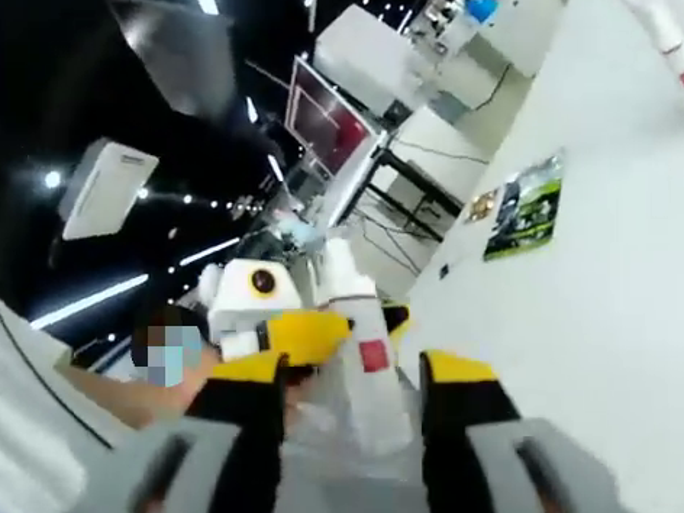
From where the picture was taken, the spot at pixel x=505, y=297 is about 0.29 m away.
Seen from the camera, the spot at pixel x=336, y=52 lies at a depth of 3.96 m.
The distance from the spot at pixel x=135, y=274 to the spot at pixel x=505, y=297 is 5.50 m.
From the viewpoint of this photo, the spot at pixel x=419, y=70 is 3.54 m away.
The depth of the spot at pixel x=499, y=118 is 2.55 m.
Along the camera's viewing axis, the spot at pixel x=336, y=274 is 0.15 m out.
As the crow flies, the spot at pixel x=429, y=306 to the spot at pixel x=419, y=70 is 4.20 m.
